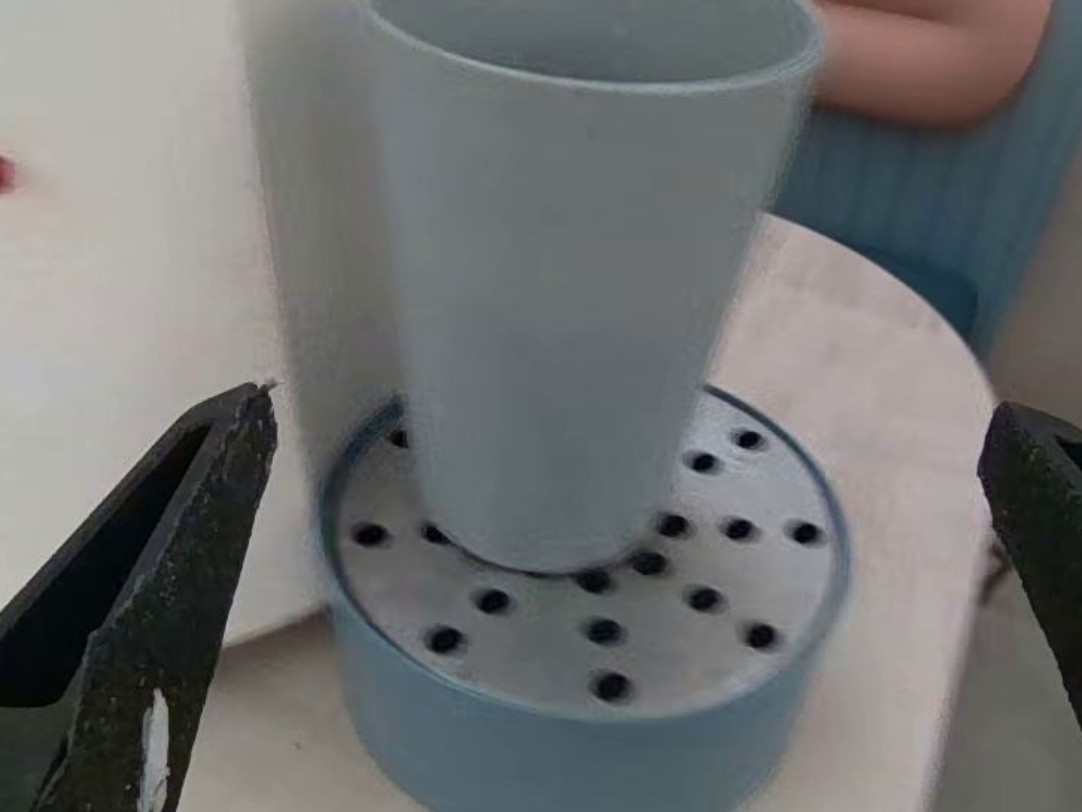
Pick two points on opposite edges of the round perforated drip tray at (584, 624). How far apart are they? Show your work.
True size ≈ 10.6 cm
Edge pixels: (337, 638), (841, 611)
Size in the image = √((841 − 337)² + (638 − 611)²) = 505 px
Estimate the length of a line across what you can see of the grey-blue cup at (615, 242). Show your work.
True size ≈ 6.2 cm
Edge pixels: (390, 265), (754, 229)
Size in the image = √((754 − 390)² + (265 − 229)²) = 366 px
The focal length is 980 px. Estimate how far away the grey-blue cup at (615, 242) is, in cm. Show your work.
Depth = focal length × true size ÷ size in the image = 980 × 6.2 ÷ 366 = 16.6 cm
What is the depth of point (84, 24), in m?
0.142
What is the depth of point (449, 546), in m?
0.214
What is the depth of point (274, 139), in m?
0.169
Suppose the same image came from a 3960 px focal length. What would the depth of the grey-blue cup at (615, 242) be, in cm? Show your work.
Depth = focal length × true size ÷ size in the image = 3960 × 6.2 ÷ 366 = 67.1 cm
